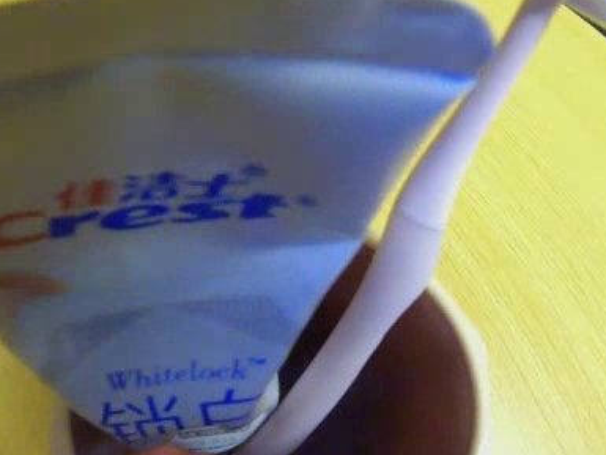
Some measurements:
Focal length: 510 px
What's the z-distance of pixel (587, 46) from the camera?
0.334 meters
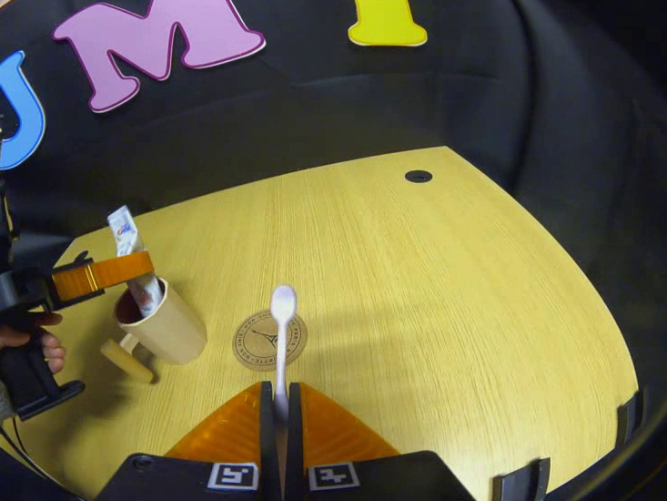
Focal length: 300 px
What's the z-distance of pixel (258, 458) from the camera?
0.070 meters
